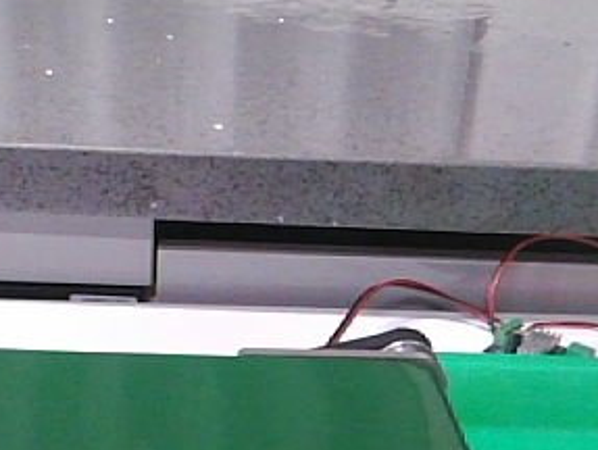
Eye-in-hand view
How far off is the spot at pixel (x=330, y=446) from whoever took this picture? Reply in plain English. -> Approximately 34.2 cm.
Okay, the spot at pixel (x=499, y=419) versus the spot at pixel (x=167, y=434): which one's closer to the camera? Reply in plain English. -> The spot at pixel (x=167, y=434) is nearer the lens.
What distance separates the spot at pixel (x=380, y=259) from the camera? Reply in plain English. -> The camera is 58.9 cm from the spot at pixel (x=380, y=259).
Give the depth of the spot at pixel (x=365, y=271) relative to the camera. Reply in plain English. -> Roughly 59.2 cm.
